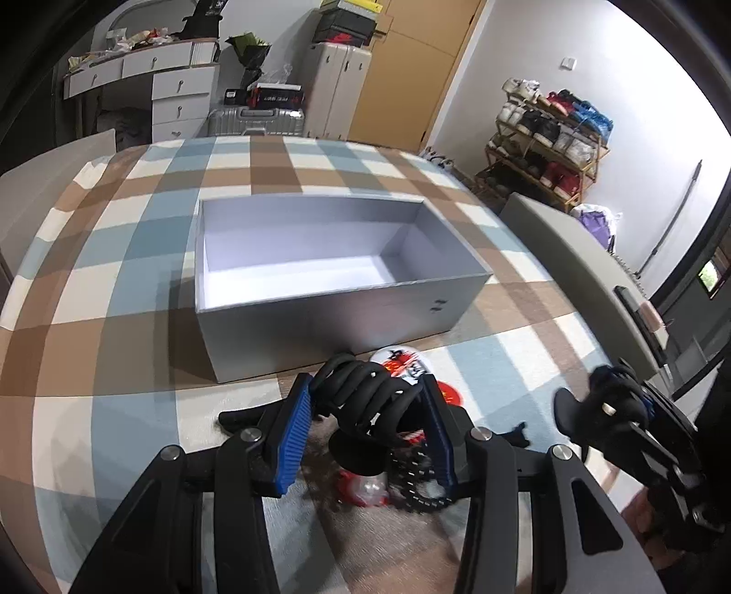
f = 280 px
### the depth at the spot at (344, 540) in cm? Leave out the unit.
10.7

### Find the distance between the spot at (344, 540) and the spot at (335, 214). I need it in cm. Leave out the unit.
21.8

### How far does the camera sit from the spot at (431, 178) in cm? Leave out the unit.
48.1

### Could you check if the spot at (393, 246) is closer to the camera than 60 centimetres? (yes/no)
yes

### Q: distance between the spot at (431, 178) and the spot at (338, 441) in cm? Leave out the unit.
49.6

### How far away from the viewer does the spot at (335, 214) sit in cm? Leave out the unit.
21.0

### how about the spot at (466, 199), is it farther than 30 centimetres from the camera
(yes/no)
yes

